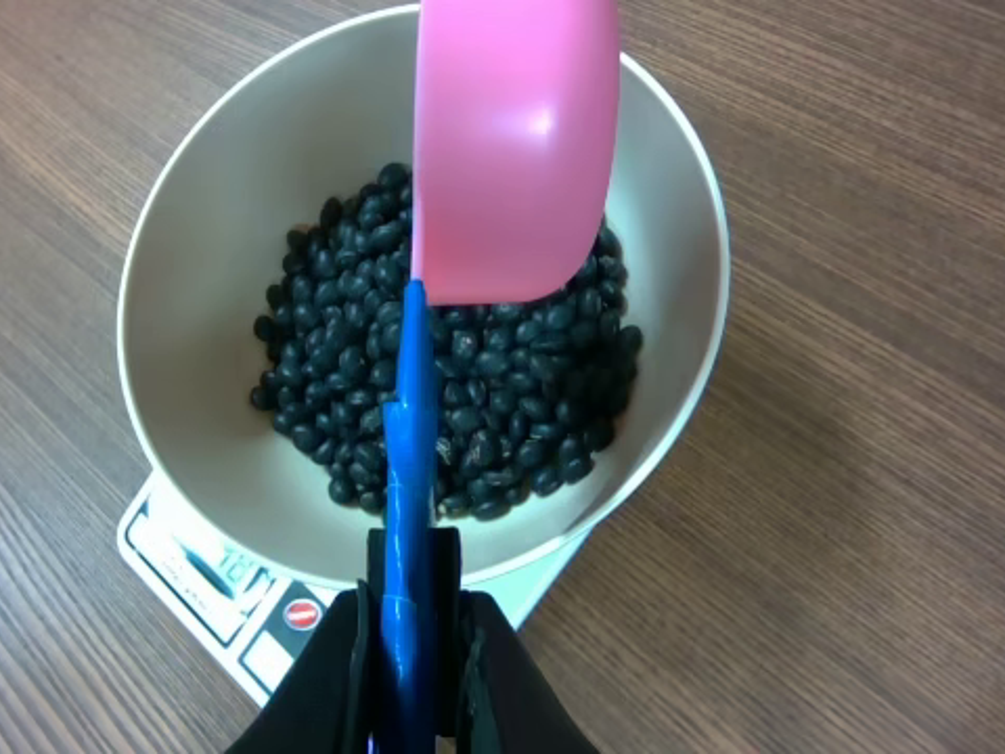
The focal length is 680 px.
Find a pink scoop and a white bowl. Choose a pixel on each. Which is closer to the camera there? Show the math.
Pink scoop: at (520, 55), depth ≈ 10.3 cm
White bowl: at (302, 132), depth ≈ 23.0 cm
Comparison: 10.3 < 23.0
Closer to the camera: pink scoop
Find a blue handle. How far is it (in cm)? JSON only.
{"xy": [409, 713], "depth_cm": 7.7}
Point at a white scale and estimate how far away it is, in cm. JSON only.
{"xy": [250, 610], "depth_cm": 25.6}
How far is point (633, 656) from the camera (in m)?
0.233
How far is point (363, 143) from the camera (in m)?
0.241
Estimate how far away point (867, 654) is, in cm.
21.6
